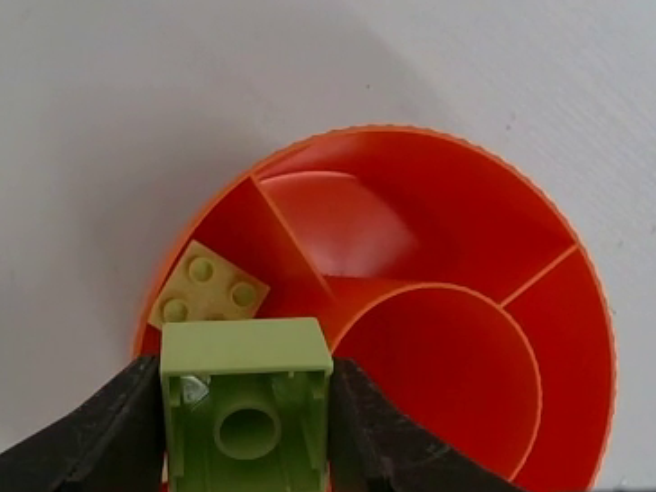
Input: How far off is the lime green brick at (x=246, y=433) from whoever took this picture? Report lengths in millimeters.
Output: 137
Input: How far from the camera would you say the orange-red bowl at (x=581, y=393) is? Report lengths in millimeters.
Output: 236
Input: What is the true 3D distance from the lime green brick at (x=246, y=433) to the flat lime green plate at (x=209, y=287)? Report lengths in millimeters.
Output: 76
Input: Compared with point (x=318, y=478), is the flat lime green plate at (x=209, y=287) farther from the camera?
Output: Yes.
Input: Distance of point (x=303, y=54) from the lens? Report lengths in millimeters.
Output: 293
Input: Tell me the distance from the viewpoint to point (x=69, y=9). Report lengths in millimeters.
Output: 265
Input: Compute the depth difference, point (x=601, y=127) minus point (x=345, y=476). Report lengths in millimeters.
Output: 231
Input: I need to know which of point (x=496, y=460) and point (x=381, y=487) is farther from the camera.
Output: point (x=496, y=460)
